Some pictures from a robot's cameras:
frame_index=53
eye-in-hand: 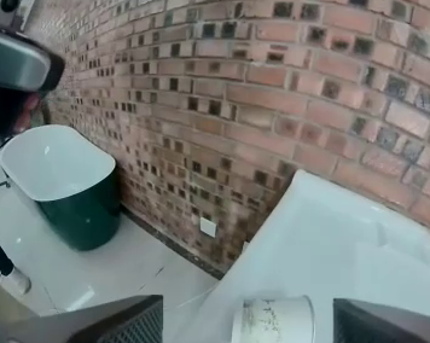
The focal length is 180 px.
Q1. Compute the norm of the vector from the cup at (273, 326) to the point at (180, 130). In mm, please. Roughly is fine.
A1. It comes to 714 mm.

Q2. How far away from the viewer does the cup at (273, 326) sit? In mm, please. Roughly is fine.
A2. 139 mm, roughly.

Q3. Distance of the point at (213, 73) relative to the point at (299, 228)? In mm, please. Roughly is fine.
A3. It's about 525 mm.

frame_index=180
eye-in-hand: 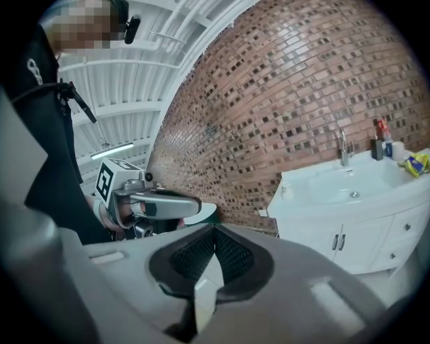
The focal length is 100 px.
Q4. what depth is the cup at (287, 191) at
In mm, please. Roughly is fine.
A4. The cup at (287, 191) sits about 491 mm away.

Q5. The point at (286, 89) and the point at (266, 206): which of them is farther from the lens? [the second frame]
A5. The point at (266, 206) is deeper.

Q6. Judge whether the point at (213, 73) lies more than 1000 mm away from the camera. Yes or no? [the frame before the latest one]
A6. No

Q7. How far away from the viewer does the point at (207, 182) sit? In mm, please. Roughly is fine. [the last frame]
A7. The depth is 1586 mm.

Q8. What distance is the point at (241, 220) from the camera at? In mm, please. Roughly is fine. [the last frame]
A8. Close to 1346 mm.

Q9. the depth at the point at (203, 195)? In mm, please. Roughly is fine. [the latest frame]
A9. Estimated at 1769 mm.

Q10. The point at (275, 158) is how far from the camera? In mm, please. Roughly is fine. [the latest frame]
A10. 809 mm.

